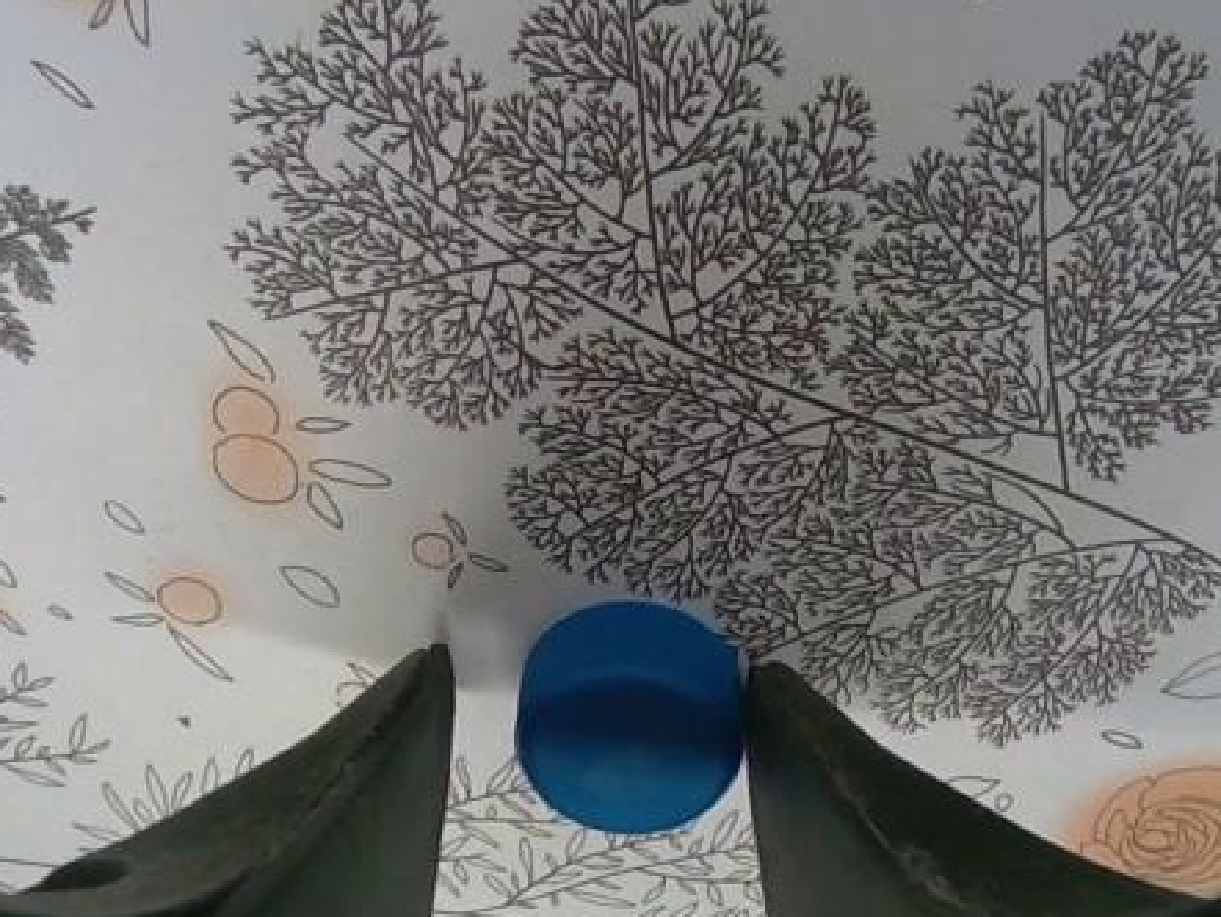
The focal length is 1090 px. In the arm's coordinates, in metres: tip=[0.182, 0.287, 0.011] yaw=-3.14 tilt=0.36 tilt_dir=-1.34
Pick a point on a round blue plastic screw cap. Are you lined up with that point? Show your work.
Round blue plastic screw cap: pixel (625, 730)
Going straight down, the gripper lands at: (597, 679)
Error right in the picture ≈ 0.005 m
Error up in the picture ≈ 0.000 m
Picture right, in the arm's axes = (cos(yaw), sin(yaw)) = (cos(-3.14), sin(-3.14)) = (-1.000, -0.002)
Picture up, in the arm's axes = (-sin(yaw), cos(yaw)) = (0.002, -1.000)
Move = error right × picture right + error up × picture up = 0.005 × (-1.000, -0.002) + 0.000 × (0.002, -1.000) = (-0.005, 0.000) m
Goal = tip + move = (0.182, 0.287) + (-0.005, 0.000) = (0.177, 0.287) m
Length of the move = √((-0.005)² + 0.000²) = 0.005 m
Lined up (within 0.02 m)? 0.005 < 0.02, so yes
